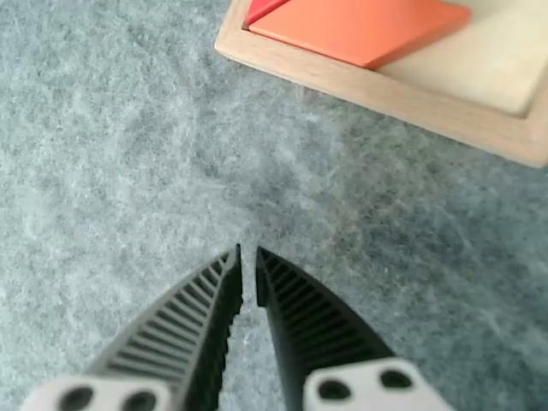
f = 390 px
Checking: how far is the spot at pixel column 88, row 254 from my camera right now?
Around 0.186 meters
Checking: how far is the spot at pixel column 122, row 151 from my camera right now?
Around 0.180 meters
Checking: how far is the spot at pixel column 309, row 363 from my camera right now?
Around 0.080 meters
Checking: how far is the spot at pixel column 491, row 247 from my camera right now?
Around 0.117 meters
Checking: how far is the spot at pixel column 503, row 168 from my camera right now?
Around 0.117 meters
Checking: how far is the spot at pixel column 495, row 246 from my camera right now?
Around 0.117 meters
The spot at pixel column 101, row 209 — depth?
Around 0.184 meters
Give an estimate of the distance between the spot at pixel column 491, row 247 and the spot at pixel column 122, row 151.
Around 0.155 meters
